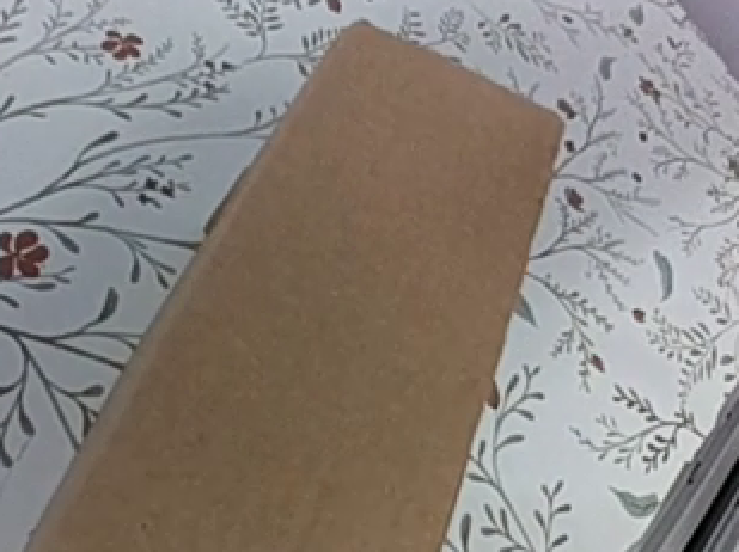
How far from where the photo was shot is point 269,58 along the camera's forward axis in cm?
28.6

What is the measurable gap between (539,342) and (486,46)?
0.151 metres

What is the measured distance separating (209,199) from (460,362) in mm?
134

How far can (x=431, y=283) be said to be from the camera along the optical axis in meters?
0.135

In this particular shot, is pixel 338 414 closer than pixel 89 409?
Yes

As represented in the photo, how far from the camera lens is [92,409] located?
0.193 m

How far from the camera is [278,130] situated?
0.464 feet

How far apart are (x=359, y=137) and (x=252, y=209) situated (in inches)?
1.11

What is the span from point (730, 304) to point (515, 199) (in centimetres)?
28.4

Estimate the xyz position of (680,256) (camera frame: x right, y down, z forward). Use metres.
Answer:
(0.151, -0.011, 0.378)

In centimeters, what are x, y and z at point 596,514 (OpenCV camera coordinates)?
(8.1, 8.2, 27.0)

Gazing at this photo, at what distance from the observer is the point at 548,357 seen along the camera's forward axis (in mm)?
292

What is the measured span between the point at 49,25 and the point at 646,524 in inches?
10.74

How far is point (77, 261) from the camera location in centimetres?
21.0

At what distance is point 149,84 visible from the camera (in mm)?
251

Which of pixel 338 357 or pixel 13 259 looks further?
pixel 13 259

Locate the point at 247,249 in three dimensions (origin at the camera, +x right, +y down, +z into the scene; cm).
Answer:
(-1.9, -0.4, 12.4)

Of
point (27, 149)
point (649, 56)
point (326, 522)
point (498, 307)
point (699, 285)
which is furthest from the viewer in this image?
point (649, 56)

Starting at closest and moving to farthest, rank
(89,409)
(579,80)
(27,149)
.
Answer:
(89,409) < (27,149) < (579,80)

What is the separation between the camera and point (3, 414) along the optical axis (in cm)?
18.0

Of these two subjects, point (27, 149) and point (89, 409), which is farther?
point (27, 149)

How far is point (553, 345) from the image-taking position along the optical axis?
29.7cm

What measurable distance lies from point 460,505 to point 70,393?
121 mm
